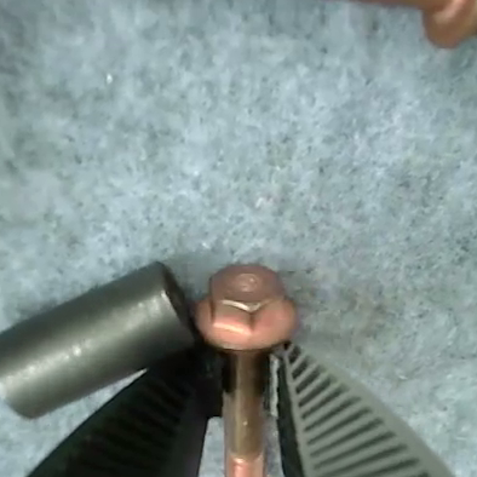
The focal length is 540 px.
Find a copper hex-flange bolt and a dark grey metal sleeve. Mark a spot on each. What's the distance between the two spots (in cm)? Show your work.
Copper hex-flange bolt: at (241, 395), depth ≈ 11.6 cm
Dark grey metal sleeve: at (86, 340), depth ≈ 9.6 cm
Gap across the image ≈ 3.0 cm
Depth gap = 11.6 - 9.6 = 2.0 cm
Distance = √(gap across the image² + depth gap²) = √(3.0² + 2.0²) = 3.6 cm
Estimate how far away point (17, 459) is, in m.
0.122
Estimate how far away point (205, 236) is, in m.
0.107
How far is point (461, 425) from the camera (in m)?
0.154
